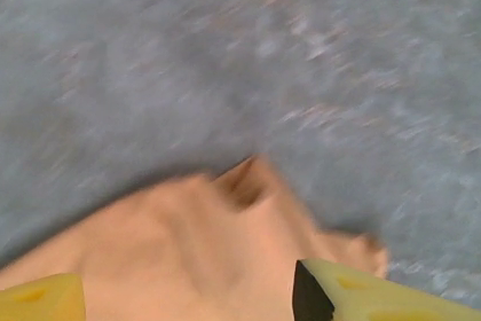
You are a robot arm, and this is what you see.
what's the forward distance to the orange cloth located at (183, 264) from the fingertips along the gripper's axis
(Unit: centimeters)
Roughly 8.4cm.
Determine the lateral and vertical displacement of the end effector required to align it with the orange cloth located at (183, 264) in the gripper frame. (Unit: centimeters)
0.2cm to the left / 7.5cm down.
